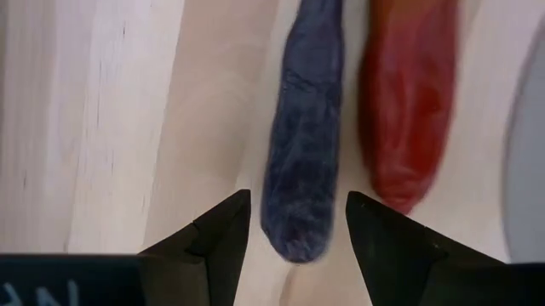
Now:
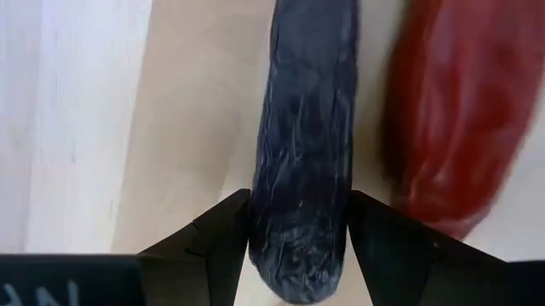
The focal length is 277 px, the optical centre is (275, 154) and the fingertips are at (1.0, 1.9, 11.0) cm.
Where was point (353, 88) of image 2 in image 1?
[339, 101]
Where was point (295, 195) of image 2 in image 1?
[296, 177]
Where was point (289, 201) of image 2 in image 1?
[292, 182]
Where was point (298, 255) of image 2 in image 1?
[299, 222]
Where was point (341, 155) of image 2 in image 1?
[330, 148]
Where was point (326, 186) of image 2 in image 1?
[318, 170]
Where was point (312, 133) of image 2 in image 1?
[310, 132]
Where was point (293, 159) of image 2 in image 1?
[296, 151]
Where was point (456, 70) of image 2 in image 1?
[400, 75]
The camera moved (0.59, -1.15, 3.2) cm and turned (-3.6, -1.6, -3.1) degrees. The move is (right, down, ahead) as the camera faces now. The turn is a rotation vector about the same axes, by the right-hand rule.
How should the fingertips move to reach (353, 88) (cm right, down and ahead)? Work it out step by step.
Match in image 1: (339, 101)
Lens distortion: small
With the camera's turn undone = (339, 101) rotated by (3.6, 1.6, 3.1) degrees = (351, 86)
Disparity in x = 351 − 353 = -2 px, too small to triangulate
Depth ≈ 9.2 cm
Right of the camera = (x − centre x) × depth / focal length = (353 − 275) × 9.2 / 277 = 2.6 cm
Down from the camera = (y − centre y) × depth / focal length = (88 − 154) × 9.2 / 277 = -2.2 cm
Offset = (right, down, depth) − fingertips = (2.6, -2.2, 9.2) − (1.0, 1.9, 11.0) = (1.6, -4.1, -1.8) cm
Would the fingertips close on that exact spot? no
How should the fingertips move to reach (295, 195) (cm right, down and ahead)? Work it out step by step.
Match in image 1: (296, 177)
Lens distortion: small
With the camera's turn undone = (296, 177) rotated by (3.6, 1.6, 3.1) degrees = (303, 161)
Disparity in y = 161 − 195 = -34 px
Pixels from centre = 161 − 154 = 7 px
Depth = (focal length × move down − pixels from centre × move ahead) / disparity = (277 × (-1.15) − 7 × 3.2) / (-34) = (-318.55 − 22.4) / (-34) = -340.95 / (-34) = 10.0 cm
Right of the camera = (x − centre x) × depth / focal length = (295 − 275) × 10.0 / 277 = 0.7 cm
Down from the camera = (y − centre y) × depth / focal length = (195 − 154) × 10.0 / 277 = 1.5 cm
Offset = (right, down, depth) − fingertips = (0.7, 1.5, 10.0) − (1.0, 1.9, 11.0) = (-0.3, -0.4, -1.0) cm
Would the fingertips close on that exact spot? yes
